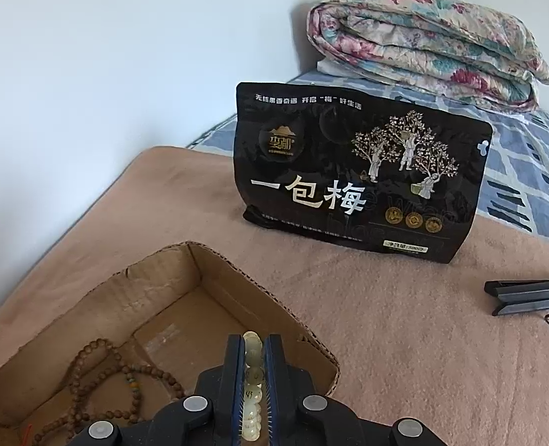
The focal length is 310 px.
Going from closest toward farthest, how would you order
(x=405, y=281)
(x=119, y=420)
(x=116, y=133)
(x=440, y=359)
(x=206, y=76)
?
(x=119, y=420)
(x=440, y=359)
(x=405, y=281)
(x=116, y=133)
(x=206, y=76)

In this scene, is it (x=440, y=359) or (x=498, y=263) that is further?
(x=498, y=263)

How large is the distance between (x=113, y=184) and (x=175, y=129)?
0.541 feet

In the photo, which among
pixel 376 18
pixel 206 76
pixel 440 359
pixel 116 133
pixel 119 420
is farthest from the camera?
pixel 376 18

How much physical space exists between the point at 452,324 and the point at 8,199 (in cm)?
51.4

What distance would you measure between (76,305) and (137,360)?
70 mm

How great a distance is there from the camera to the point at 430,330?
23.2 cm

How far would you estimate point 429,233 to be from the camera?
10.46 inches

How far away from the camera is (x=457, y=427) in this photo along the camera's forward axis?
6.47 inches

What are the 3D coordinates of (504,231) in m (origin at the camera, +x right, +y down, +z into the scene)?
(0.294, -0.001, 0.311)

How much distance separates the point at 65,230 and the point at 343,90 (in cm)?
40.0

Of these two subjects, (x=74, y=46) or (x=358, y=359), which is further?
(x=74, y=46)

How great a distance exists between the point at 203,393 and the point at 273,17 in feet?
2.881

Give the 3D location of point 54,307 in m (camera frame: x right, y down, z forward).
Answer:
(-0.243, 0.086, 0.266)

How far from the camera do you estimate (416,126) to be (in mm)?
230

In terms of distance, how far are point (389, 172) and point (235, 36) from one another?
0.544 m

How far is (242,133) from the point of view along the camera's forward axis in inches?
11.36

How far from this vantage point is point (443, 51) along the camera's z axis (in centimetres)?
67.5

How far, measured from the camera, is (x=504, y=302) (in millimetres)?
231

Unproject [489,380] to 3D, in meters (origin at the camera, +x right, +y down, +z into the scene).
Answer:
(0.188, 0.124, 0.188)

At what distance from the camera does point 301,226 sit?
0.317 meters

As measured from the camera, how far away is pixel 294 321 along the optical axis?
0.182 meters

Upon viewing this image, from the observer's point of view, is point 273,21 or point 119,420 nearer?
point 119,420
